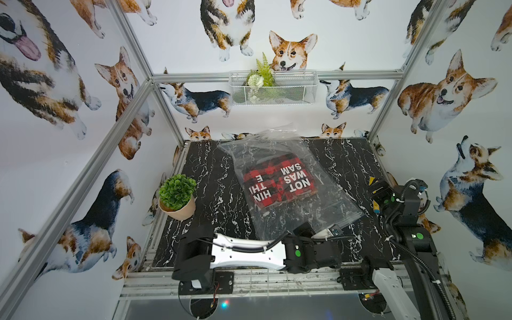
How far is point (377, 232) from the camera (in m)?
0.88
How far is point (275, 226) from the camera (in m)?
0.86
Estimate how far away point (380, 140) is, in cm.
120.2
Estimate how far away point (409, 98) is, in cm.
95.1
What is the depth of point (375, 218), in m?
0.92
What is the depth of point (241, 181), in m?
0.96
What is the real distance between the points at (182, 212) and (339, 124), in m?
0.97
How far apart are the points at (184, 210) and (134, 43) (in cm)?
71.0
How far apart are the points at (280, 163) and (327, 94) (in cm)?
44.1
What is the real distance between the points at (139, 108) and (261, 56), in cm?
54.7
